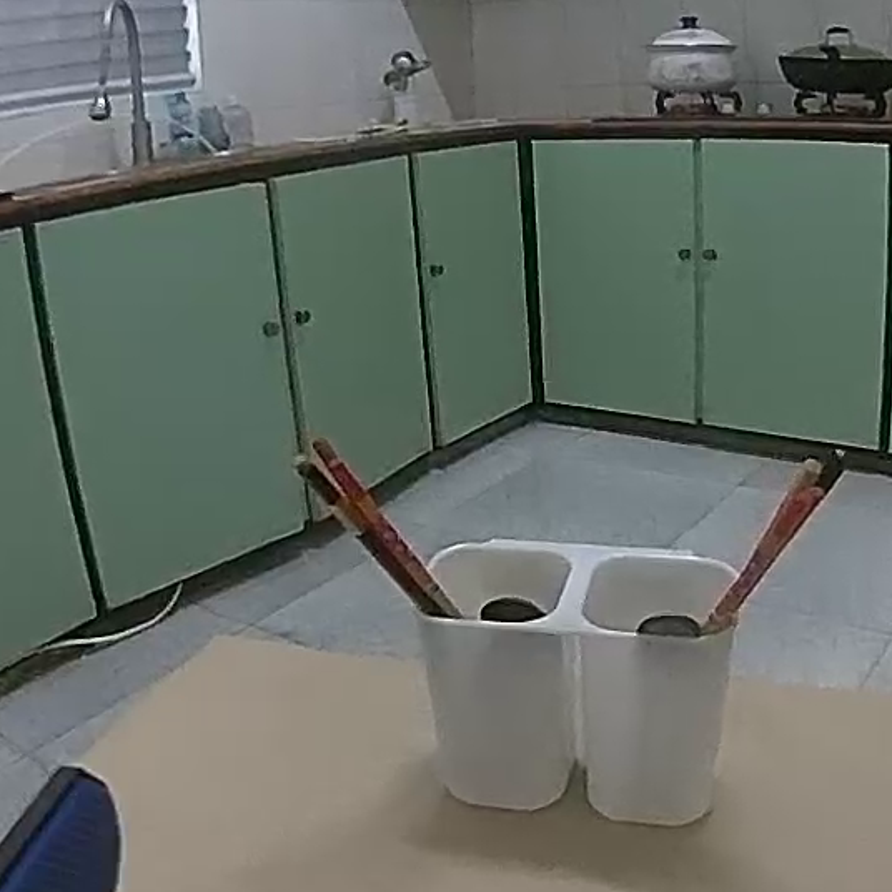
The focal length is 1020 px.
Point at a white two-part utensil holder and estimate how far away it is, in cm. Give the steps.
Position in the image: (569, 684)
Opposite edges: (427, 665), (724, 694)
Apparent size = √((724 - 427)² + (694 - 665)²) = 298 px
Real size ≈ 14.0 cm
Distance from the camera = focal length · real size / apparent size = 1020 · 14.0 / 298 = 47.9 cm
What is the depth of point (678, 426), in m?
2.51
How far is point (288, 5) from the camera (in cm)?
243.1
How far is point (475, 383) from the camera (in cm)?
246.0
